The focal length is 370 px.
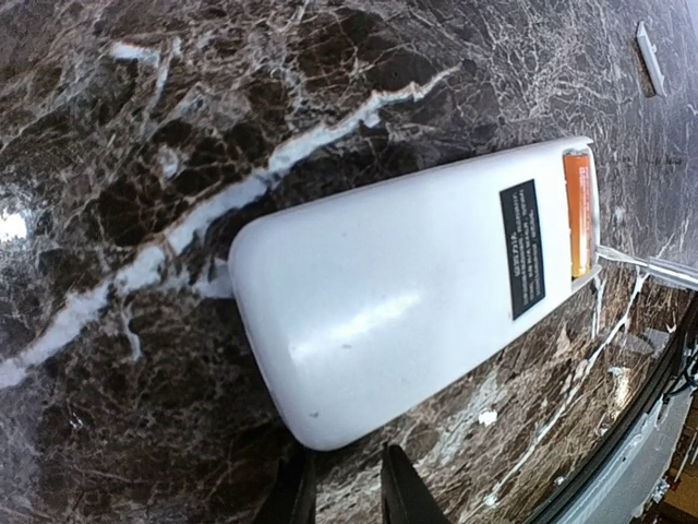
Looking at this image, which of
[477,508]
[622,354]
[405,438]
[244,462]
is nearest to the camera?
[244,462]

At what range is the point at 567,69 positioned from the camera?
12.4 cm

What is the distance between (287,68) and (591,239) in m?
0.123

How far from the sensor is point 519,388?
0.135 m

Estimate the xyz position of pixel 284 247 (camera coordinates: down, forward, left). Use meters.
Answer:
(-0.003, 0.066, 0.010)

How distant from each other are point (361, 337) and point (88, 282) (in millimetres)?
58

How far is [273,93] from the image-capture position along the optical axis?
76 millimetres

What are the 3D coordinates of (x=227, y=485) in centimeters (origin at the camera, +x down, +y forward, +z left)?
(5.9, 8.5, 3.0)

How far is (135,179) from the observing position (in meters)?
0.066

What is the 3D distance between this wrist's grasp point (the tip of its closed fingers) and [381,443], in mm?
17

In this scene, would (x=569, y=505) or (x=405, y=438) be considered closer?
(x=405, y=438)

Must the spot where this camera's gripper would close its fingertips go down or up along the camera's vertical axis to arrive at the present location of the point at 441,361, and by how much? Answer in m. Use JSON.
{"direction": "up", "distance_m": 0.030}

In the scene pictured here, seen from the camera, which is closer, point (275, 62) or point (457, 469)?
point (275, 62)

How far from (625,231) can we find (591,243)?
0.254 ft

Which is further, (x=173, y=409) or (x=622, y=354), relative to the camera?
(x=622, y=354)

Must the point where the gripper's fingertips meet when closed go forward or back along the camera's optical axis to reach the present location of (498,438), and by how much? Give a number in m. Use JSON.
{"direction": "forward", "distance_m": 0.043}

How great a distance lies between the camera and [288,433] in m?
0.091

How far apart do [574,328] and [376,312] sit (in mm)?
128

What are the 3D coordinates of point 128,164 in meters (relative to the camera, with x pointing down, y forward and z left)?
(-0.020, 0.065, 0.043)

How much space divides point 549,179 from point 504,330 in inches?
1.81

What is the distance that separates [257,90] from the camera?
74mm

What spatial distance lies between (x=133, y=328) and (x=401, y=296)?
5.8 centimetres

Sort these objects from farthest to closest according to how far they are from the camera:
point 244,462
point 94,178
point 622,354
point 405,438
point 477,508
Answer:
1. point 622,354
2. point 477,508
3. point 405,438
4. point 244,462
5. point 94,178

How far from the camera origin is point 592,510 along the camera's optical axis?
0.245 metres

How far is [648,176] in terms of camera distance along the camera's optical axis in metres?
0.179

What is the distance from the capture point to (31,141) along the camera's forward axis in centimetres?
5.5

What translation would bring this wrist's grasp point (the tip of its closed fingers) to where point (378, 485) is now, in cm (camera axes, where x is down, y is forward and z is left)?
(1.9, 1.6, -1.0)
